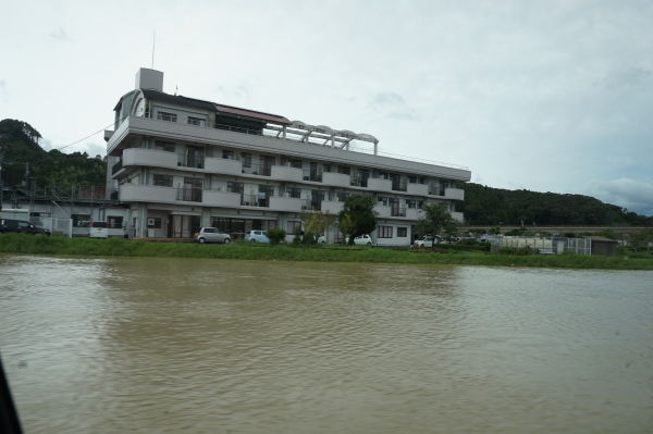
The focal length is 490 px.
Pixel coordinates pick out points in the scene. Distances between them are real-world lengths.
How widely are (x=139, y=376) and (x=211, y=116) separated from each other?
121ft

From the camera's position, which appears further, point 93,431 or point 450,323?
point 450,323

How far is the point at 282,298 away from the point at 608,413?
7469 mm

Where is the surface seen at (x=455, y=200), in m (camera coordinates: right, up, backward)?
(14.41, 1.82, -54.38)

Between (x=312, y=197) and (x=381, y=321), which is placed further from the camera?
(x=312, y=197)

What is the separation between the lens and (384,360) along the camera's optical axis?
5895 mm

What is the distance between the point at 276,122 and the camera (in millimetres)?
42031

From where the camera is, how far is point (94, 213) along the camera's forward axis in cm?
3944

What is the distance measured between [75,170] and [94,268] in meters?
50.0

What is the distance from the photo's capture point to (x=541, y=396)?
4773 millimetres

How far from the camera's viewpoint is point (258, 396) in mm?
4461

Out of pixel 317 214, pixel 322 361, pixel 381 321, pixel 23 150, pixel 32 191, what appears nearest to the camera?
pixel 322 361

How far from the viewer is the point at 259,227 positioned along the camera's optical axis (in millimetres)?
41219

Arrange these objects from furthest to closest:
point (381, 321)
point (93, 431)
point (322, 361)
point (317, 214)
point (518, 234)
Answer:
1. point (518, 234)
2. point (317, 214)
3. point (381, 321)
4. point (322, 361)
5. point (93, 431)

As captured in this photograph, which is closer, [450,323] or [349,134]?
[450,323]

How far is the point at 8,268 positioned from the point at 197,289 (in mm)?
7713

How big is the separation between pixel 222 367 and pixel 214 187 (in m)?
34.2

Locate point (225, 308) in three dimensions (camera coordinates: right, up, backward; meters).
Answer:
(-1.92, -1.74, -9.27)

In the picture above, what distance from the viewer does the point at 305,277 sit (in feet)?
53.6

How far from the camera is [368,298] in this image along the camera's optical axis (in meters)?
11.6

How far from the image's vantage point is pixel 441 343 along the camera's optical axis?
698 centimetres

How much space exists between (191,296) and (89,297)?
79.5 inches

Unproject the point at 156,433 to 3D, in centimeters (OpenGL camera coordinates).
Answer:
(-126, -160, -360)
